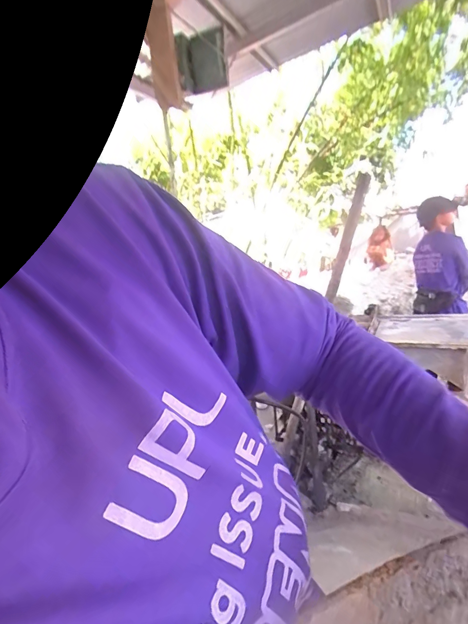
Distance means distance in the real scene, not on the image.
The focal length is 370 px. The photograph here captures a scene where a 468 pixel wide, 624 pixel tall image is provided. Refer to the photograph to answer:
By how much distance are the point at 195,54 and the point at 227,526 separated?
1.446m

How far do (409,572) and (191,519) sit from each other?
17.3 centimetres

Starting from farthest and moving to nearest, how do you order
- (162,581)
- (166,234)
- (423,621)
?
(423,621), (166,234), (162,581)

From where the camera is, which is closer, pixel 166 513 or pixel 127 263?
pixel 166 513

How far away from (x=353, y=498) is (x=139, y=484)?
1979 millimetres

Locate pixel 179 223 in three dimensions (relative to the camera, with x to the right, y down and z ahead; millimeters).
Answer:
(-34, -56, 233)

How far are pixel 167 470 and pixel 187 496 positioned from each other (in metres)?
0.017

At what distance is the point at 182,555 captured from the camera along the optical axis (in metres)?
0.172

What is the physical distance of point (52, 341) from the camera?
167mm

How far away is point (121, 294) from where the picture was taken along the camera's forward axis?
196mm

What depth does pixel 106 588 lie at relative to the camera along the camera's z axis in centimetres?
14.6

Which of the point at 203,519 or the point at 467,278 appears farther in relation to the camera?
the point at 467,278

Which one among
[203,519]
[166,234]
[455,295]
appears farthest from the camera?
[455,295]

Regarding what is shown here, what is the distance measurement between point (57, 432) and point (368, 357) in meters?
0.230

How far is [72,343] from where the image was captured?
0.560ft

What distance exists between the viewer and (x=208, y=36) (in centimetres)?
120.6

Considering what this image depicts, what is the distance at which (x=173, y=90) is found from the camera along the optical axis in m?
1.326

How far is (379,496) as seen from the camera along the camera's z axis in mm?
1941

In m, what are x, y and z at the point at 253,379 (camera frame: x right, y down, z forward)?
(0.015, 0.051, 0.278)

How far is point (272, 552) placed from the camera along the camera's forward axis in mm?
197

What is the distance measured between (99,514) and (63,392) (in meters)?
0.054

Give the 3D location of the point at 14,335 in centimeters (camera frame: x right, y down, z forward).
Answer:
(-9.4, 1.0, 15.8)

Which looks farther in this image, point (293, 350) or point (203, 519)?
point (293, 350)
